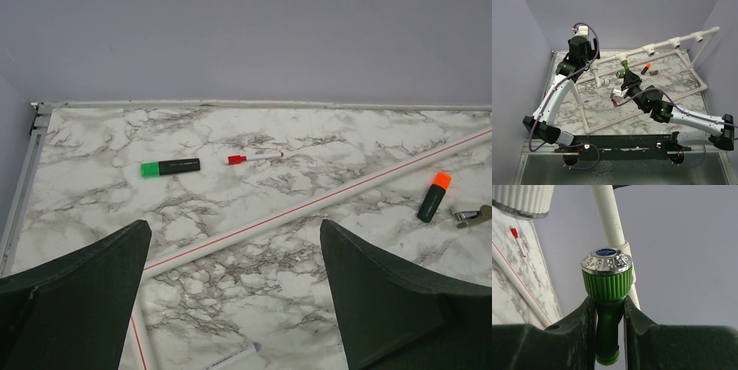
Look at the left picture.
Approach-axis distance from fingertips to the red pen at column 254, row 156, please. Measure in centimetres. 32.9 cm.
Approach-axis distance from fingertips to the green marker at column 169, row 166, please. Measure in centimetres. 29.5 cm.
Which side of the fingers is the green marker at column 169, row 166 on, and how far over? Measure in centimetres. Left: 13.4 cm.
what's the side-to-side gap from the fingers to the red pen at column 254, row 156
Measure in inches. Right: 0.7 in.
